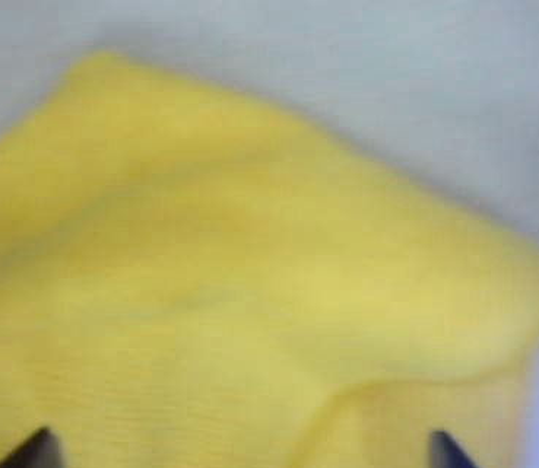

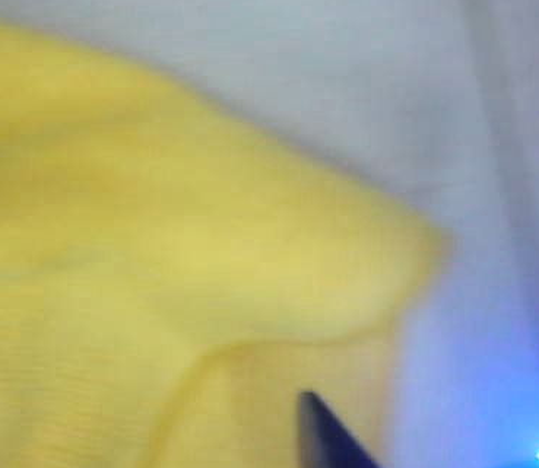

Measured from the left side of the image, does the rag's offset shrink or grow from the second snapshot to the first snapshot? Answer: grow
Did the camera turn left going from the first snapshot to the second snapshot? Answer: no
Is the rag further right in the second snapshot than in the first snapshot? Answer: no
